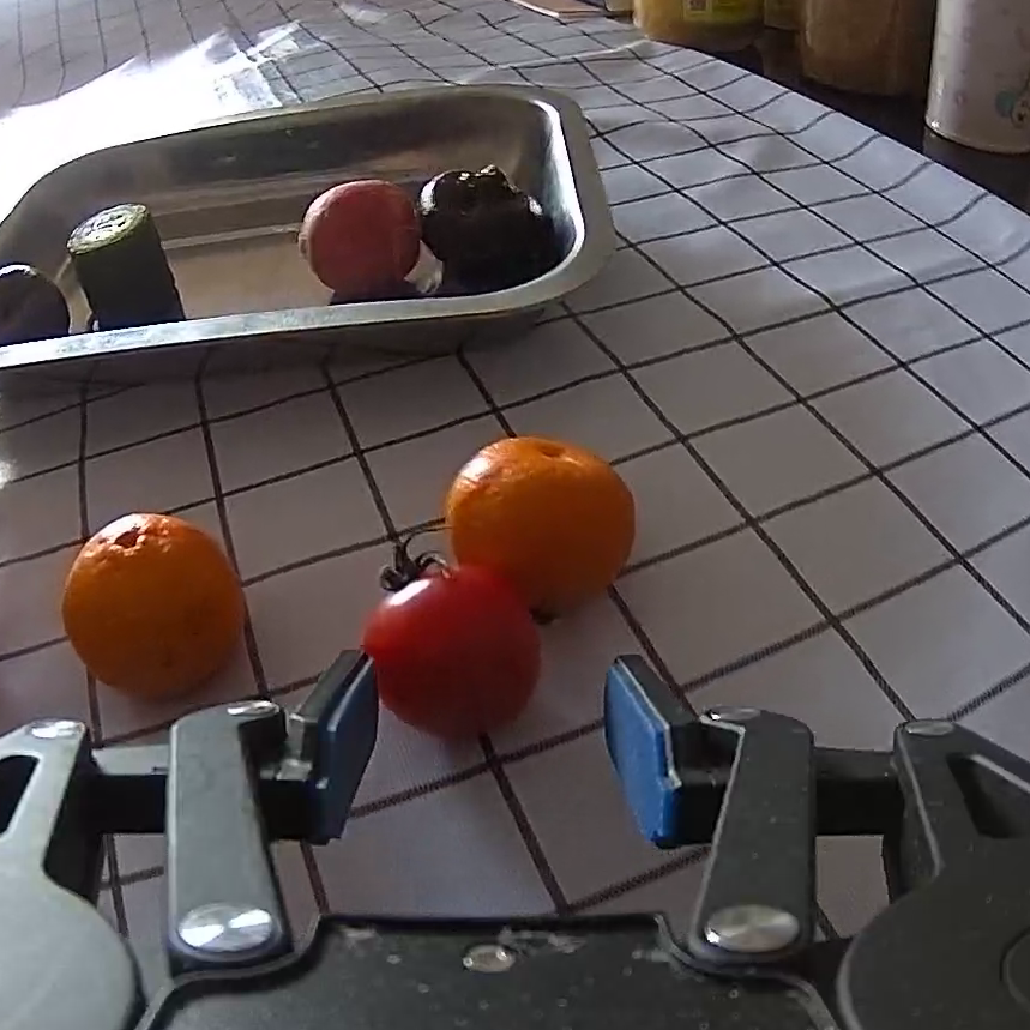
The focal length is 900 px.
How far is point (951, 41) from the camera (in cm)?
36.5
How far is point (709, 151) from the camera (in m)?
0.383
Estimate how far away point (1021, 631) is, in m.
0.177
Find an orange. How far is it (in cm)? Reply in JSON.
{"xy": [541, 522], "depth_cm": 17.9}
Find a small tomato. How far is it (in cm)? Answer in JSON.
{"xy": [455, 651], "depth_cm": 16.0}
